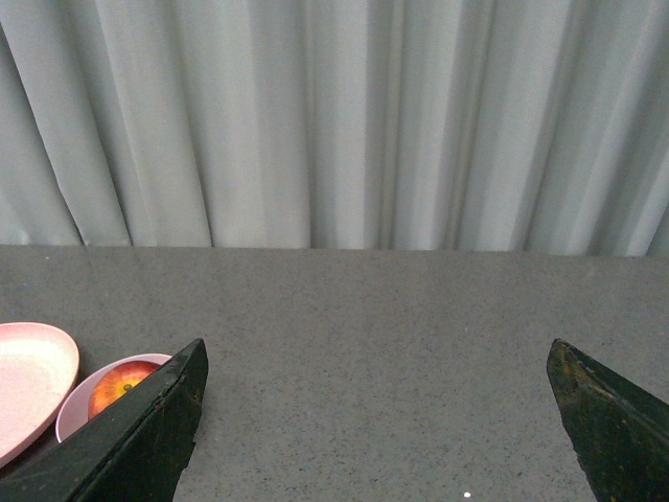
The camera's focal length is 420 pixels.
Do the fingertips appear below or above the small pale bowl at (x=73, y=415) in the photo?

above

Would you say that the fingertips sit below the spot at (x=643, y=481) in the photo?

no

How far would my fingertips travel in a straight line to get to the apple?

0.365 m

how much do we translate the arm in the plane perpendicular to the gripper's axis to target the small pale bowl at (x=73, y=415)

left: 0.254 m, down: 0.255 m

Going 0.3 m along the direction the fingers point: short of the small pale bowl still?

no

